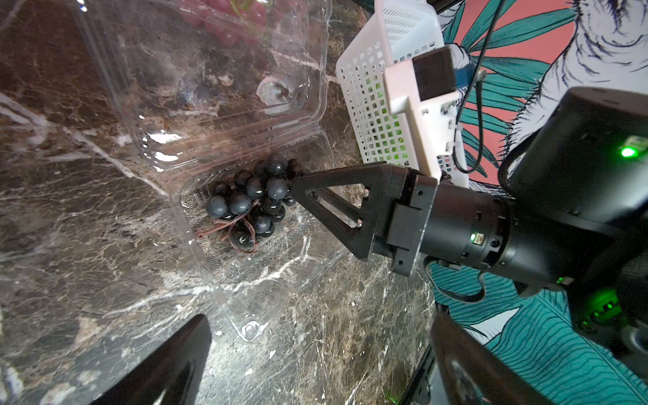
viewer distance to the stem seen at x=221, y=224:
0.21 meters
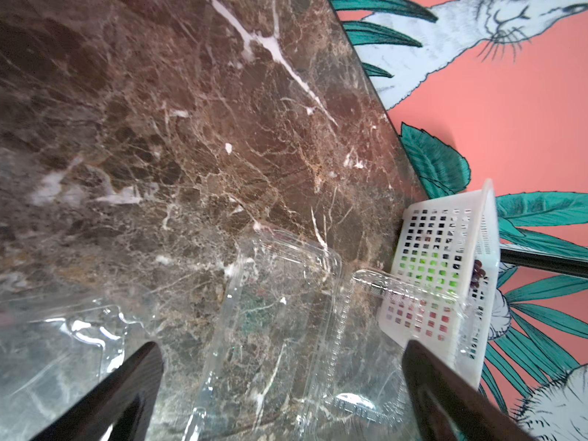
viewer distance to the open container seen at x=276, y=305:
0.22 meters
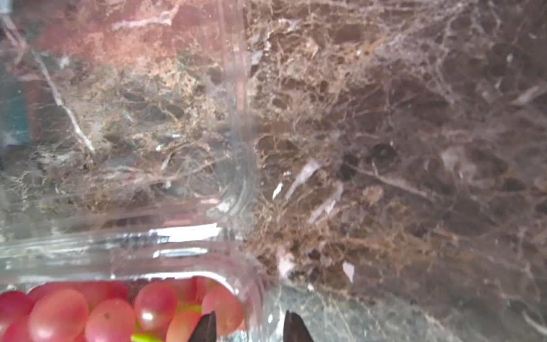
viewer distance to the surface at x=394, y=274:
0.13 meters
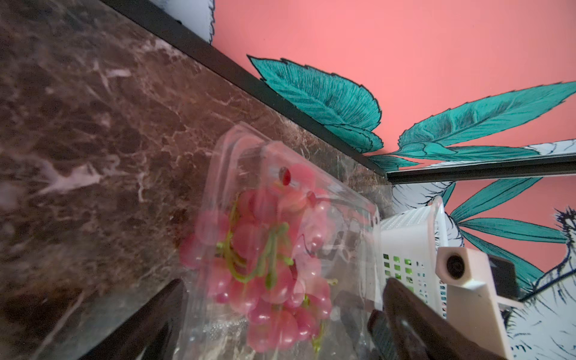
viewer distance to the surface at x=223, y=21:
0.17 meters
